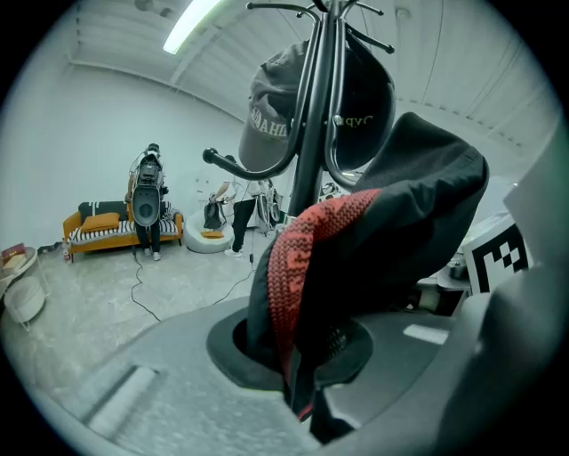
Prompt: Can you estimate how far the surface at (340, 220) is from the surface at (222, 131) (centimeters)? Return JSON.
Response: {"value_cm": 332}

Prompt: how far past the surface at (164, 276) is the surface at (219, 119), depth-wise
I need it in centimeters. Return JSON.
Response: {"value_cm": 105}

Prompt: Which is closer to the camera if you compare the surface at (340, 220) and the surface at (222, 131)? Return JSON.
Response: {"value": "surface at (340, 220)"}

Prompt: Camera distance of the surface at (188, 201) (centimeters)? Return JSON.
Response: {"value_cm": 213}

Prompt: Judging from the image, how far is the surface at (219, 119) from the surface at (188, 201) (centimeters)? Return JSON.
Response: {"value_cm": 182}

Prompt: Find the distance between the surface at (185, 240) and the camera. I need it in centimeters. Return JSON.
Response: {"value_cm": 184}

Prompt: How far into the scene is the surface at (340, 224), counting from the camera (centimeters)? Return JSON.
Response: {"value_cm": 7}

